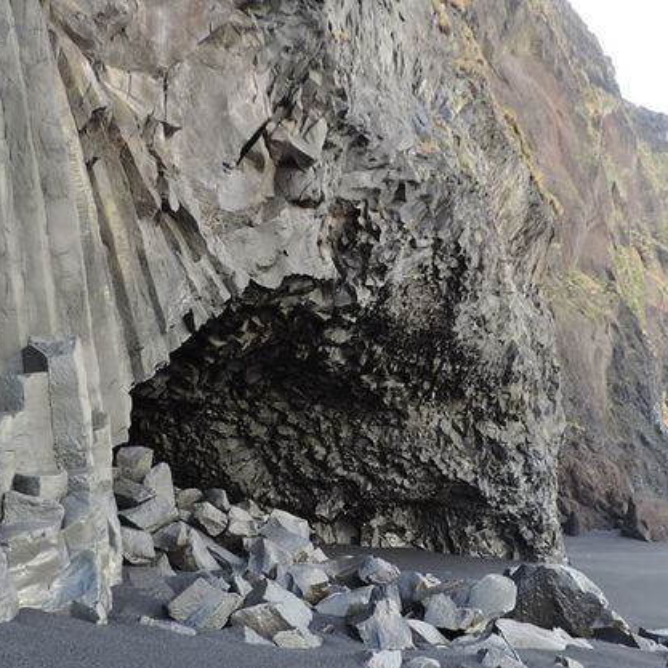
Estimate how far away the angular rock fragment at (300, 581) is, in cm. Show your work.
Edge pixels: (287, 569), (325, 596)
Actual size ≈ 32.2 cm
Apparent size = √((325 − 287)² + (596 − 569)²) = 47 px
Focal length ≈ 860 px
Distance from the camera = focal length × actual size ÷ apparent size = 860 × 32.2 ÷ 47 = 589.2 cm
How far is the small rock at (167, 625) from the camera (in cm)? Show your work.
Edge pixels: (139, 619), (197, 633)
Actual size ≈ 29.8 cm
Apparent size = √((197 − 139)² + (633 − 619)²) = 60 px
Distance from the camera = focal length × actual size ÷ apparent size = 860 × 29.8 ÷ 60 = 427.1 cm
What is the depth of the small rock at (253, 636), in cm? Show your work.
Edge pixels: (230, 626), (271, 647)
Actual size ≈ 23.1 cm
Apparent size = √((271 − 230)² + (647 − 626)²) = 46 px
Distance from the camera = focal length × actual size ÷ apparent size = 860 × 23.1 ÷ 46 = 431.9 cm
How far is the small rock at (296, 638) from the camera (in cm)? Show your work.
Edge pixels: (272, 638), (321, 640)
Actual size ≈ 25.2 cm
Apparent size = √((321 − 272)² + (640 − 638)²) = 49 px
Distance from the camera = focal length × actual size ÷ apparent size = 860 × 25.2 ÷ 49 = 442.3 cm
